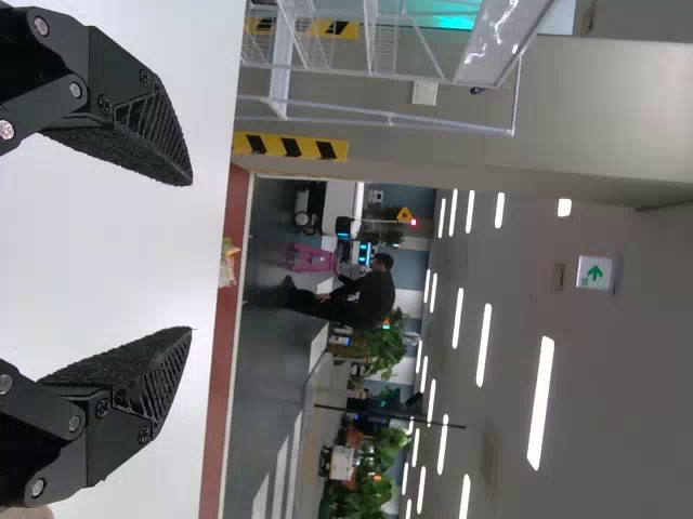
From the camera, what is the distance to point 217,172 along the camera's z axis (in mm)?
615

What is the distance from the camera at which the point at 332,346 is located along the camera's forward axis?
894.1cm

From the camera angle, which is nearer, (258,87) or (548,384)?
(258,87)

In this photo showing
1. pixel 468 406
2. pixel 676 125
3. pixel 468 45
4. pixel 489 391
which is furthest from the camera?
pixel 468 406

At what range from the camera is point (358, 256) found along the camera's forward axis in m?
9.216

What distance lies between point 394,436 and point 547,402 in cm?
833.4

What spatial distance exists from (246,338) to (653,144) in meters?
3.065

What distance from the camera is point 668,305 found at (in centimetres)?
244.5

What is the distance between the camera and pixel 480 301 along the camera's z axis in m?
7.339

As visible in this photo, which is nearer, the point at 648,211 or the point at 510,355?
the point at 648,211

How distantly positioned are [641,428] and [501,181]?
1.763 m

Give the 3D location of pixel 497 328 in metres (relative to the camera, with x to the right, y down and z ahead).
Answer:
(2.169, 1.043, 6.067)

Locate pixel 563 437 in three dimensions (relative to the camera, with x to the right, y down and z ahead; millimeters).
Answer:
(1870, 1567, 3619)

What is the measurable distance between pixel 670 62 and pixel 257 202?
9.016ft

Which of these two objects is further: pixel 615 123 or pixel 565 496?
pixel 565 496

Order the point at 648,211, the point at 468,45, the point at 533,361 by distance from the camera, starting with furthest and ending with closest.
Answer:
the point at 533,361, the point at 648,211, the point at 468,45

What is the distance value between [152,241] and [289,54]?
1.826 meters

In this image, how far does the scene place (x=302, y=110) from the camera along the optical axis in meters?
2.208

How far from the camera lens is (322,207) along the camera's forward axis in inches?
194.43

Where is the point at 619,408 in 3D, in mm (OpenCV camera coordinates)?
(1842, 1030, 2829)

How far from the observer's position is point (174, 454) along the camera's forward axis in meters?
0.576

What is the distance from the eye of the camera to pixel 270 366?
4481 mm

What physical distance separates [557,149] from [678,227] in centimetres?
99.5
